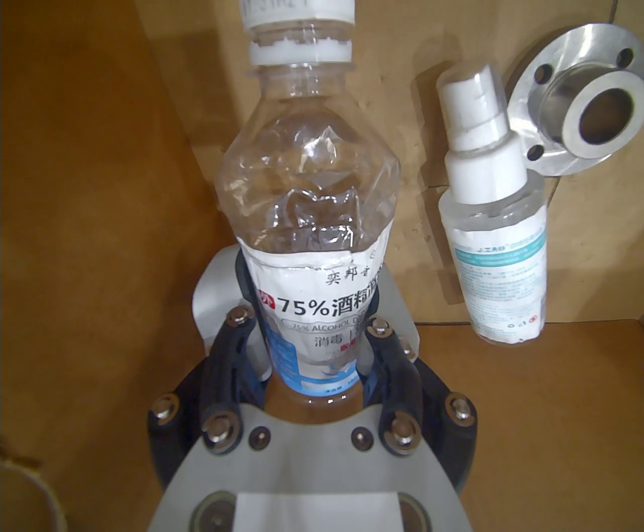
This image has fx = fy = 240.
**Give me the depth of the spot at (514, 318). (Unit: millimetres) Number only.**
116

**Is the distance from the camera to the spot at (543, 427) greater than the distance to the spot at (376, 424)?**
yes

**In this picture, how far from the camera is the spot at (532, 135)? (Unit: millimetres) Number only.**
91

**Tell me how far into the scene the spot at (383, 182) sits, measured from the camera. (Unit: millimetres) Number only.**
77

